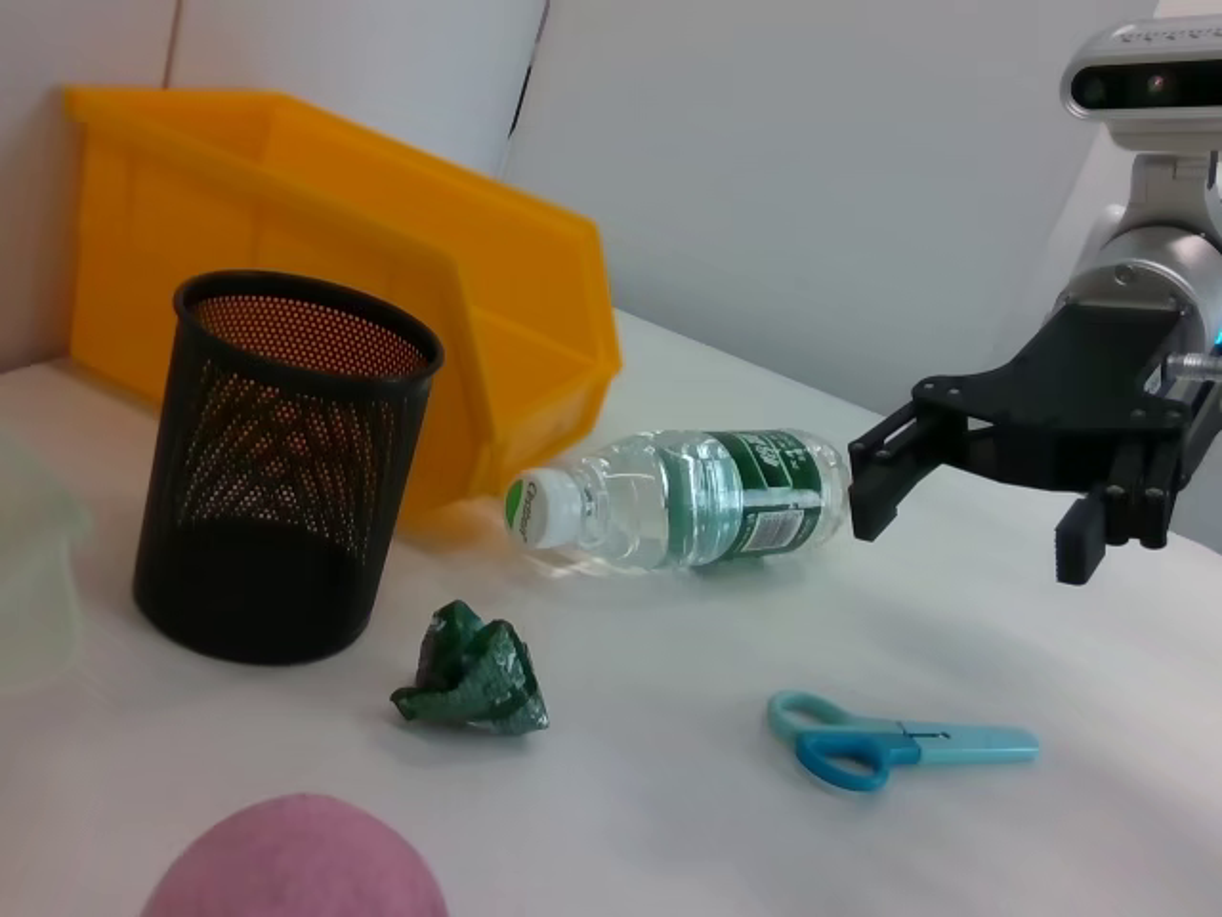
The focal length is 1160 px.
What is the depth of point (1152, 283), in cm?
42.9
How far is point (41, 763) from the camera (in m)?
0.309
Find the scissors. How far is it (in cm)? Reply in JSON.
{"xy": [875, 744], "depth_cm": 42.6}
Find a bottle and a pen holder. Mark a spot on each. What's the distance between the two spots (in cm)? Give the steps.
Bottle: pixel (673, 497), depth ≈ 48.1 cm
Pen holder: pixel (298, 381), depth ≈ 33.1 cm
Offset across the image ≈ 12.2 cm
Depth offset = 48.1 − 33.1 = 15.0 cm
Total distance = √(offset across the image² + depth offset²) = √(12.2² + 15.0²) = 19.3 cm
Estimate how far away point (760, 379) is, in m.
0.826
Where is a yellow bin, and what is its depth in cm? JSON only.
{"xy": [201, 182], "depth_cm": 45.1}
